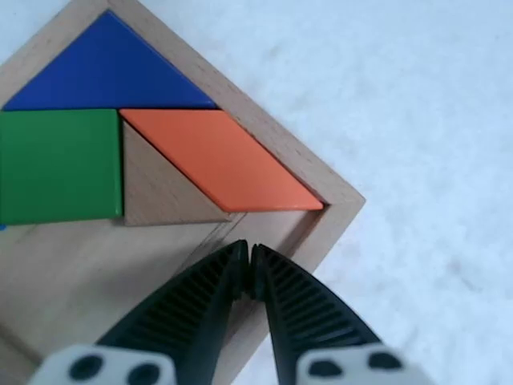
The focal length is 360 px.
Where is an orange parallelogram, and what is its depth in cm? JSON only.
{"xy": [220, 160], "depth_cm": 11.8}
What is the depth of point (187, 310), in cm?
9.0
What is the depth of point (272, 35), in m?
0.132
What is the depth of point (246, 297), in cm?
12.0
